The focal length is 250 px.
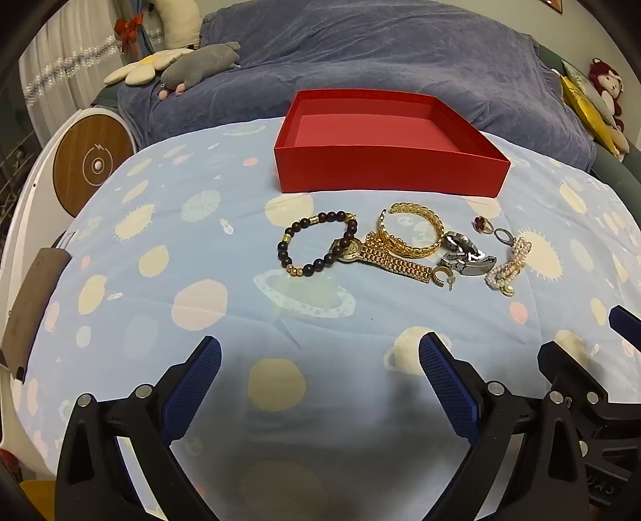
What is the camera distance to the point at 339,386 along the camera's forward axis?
12.9 centimetres

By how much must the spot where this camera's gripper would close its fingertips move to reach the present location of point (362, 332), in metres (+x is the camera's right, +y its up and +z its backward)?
(0.025, -0.004, -0.018)

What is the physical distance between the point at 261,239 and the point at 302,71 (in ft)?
2.892

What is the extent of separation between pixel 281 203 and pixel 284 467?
20.9cm

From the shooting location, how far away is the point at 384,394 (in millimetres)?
124

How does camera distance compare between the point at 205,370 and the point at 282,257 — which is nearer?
the point at 205,370

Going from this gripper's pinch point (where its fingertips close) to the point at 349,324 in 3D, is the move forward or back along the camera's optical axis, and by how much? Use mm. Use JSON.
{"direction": "forward", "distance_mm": 22}

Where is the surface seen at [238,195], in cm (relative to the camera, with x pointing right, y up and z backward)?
(-8.7, 7.7, -24.0)

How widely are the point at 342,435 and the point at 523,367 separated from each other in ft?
0.426

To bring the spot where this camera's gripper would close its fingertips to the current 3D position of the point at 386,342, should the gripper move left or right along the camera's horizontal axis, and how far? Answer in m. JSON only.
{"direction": "right", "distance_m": 0.039}

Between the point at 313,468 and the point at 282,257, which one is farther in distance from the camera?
the point at 282,257

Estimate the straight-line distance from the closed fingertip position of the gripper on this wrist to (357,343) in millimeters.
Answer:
27

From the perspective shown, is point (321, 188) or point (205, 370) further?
point (321, 188)

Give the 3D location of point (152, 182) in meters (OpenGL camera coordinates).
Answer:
(-0.247, 0.127, -0.285)

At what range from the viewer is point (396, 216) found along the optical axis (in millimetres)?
209

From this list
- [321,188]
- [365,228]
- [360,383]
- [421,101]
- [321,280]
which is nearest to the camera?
[360,383]

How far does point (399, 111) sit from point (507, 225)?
284mm

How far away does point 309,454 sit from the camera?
0.345 ft

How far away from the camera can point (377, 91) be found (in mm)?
333

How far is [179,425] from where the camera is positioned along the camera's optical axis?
6.2 cm

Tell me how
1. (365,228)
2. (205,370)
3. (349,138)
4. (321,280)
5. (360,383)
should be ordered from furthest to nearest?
(349,138) > (365,228) > (321,280) > (360,383) > (205,370)

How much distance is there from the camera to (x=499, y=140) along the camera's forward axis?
313 millimetres

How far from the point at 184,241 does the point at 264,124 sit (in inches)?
10.80

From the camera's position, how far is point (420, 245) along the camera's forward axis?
188mm

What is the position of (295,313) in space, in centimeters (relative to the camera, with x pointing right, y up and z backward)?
(-1.7, -2.8, -15.9)

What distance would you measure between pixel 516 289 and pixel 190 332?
0.825 feet

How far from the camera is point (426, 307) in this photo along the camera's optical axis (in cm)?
15.6
